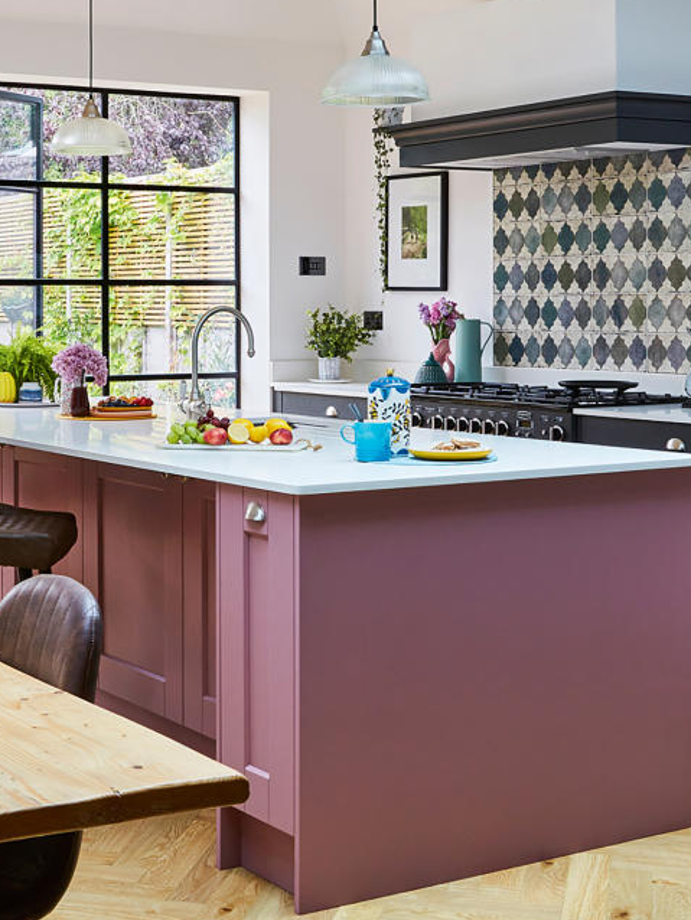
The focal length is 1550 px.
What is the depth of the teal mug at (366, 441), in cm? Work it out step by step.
Endpoints: (340, 436), (391, 436)
Physical size ≈ 12.7 cm
Size in the image = 391 − 340 = 51 px
Distance from the camera = focal length × physical size / size in the image = 1550 × 12.7 / 51 = 386.0 cm
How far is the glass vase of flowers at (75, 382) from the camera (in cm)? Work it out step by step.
Endpoints: (80, 342), (80, 417)
Physical size ≈ 26.7 cm
Size in the image = 417 − 342 = 75 px
Distance from the camera = focal length × physical size / size in the image = 1550 × 26.7 / 75 = 551.8 cm
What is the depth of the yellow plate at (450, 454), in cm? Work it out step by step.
Endpoints: (409, 455), (491, 454)
Physical size ≈ 19.7 cm
Size in the image = √((491 − 409)² + (455 − 454)²) = 82 px
Distance from the camera = focal length × physical size / size in the image = 1550 × 19.7 / 82 = 372.4 cm
